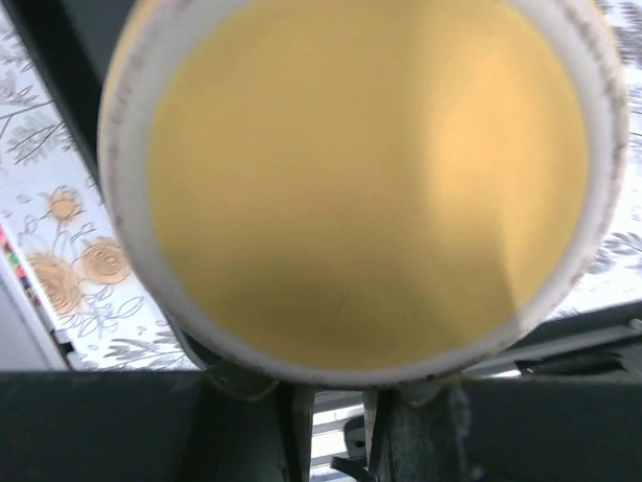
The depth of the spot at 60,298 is 27.4 centimetres.
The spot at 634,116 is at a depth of 23.6 centimetres.
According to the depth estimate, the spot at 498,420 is 3.2 centimetres from the camera.
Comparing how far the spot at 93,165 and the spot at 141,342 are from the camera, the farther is the spot at 141,342.
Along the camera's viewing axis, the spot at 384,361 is 6.9 centimetres out.
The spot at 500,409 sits 3.2 centimetres from the camera.
